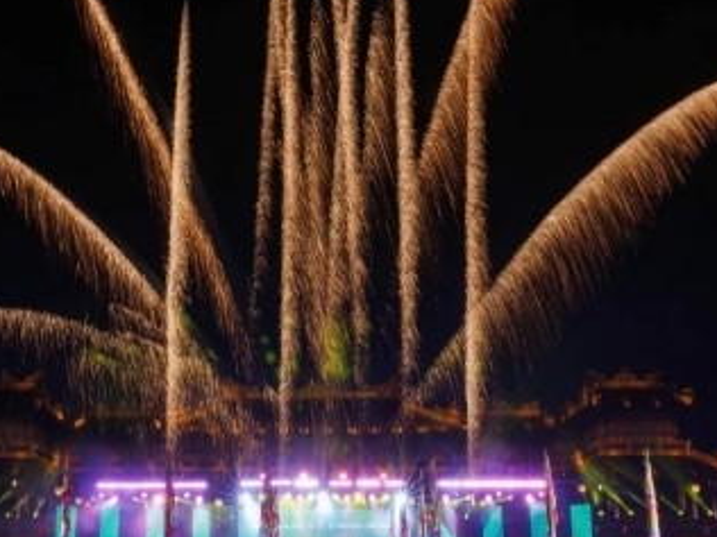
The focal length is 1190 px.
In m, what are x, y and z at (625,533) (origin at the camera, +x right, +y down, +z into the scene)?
(9.23, 9.21, 42.29)

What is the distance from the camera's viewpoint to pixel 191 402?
4245 centimetres

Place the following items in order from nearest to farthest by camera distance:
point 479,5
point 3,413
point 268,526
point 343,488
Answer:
point 479,5
point 268,526
point 343,488
point 3,413

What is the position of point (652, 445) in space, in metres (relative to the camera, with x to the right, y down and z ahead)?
(11.59, 6.99, 48.08)

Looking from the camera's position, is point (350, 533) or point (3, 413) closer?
point (350, 533)

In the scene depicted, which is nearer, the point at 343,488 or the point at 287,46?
the point at 287,46

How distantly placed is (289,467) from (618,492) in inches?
660

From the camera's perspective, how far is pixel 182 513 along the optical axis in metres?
39.7

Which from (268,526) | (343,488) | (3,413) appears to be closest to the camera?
(268,526)

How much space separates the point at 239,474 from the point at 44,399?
12.3 m

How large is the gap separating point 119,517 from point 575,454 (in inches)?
761

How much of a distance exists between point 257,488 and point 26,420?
13.5 metres

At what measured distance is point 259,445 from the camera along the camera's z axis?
141 ft

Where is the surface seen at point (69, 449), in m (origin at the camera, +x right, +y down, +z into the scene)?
(-11.81, 7.40, 48.04)

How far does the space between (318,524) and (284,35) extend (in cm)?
1788

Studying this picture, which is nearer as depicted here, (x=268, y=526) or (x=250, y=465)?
(x=268, y=526)

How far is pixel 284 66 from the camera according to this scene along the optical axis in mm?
25184

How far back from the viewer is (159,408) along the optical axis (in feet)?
150

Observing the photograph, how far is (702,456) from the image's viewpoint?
47957 mm

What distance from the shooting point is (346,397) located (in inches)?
1689

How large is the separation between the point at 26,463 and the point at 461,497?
59.4 ft

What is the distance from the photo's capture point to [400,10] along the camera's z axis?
1003 inches

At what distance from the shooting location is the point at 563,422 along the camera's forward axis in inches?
2003
